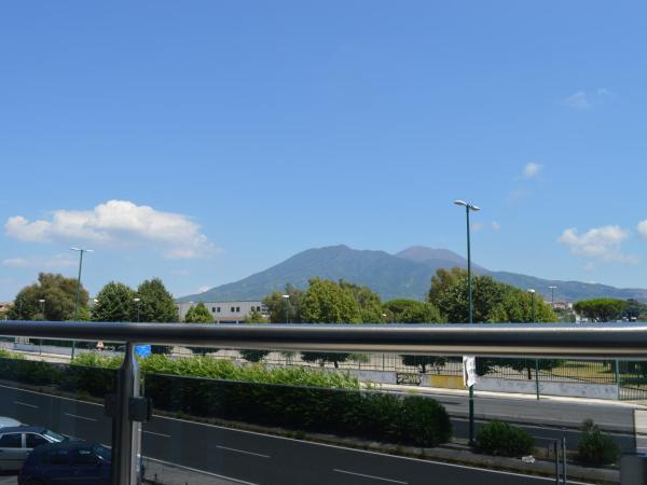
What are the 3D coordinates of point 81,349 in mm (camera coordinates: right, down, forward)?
(-863, 383, 2273)

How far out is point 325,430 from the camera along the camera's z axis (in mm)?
1582

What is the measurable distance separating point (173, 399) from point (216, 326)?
13.9 inches

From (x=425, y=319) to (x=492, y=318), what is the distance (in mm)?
7093

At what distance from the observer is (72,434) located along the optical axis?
2.22 meters

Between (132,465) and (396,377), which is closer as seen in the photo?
(396,377)

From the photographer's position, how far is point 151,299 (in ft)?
223

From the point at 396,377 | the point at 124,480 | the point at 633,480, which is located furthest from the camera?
the point at 124,480

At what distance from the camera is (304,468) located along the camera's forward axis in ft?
5.17

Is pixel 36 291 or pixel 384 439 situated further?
pixel 36 291

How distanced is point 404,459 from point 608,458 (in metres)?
0.43

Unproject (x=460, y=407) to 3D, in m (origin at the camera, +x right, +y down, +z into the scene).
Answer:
(0.30, 0.36, 1.39)

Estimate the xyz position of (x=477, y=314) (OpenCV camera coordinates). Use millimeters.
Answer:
(12835, 5990, 53250)

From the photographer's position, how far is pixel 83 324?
7.03 ft

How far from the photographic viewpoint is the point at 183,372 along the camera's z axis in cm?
190

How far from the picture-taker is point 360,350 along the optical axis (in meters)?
1.43

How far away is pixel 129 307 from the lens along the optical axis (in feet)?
219

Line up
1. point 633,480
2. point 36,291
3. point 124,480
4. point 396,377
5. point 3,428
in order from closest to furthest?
point 633,480
point 396,377
point 124,480
point 3,428
point 36,291

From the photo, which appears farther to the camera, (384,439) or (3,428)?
(3,428)

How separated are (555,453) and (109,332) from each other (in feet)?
4.32

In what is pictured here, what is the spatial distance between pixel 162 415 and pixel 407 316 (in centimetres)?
5451

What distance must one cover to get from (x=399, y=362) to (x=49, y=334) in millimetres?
1421

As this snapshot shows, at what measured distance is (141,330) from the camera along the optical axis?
6.14ft
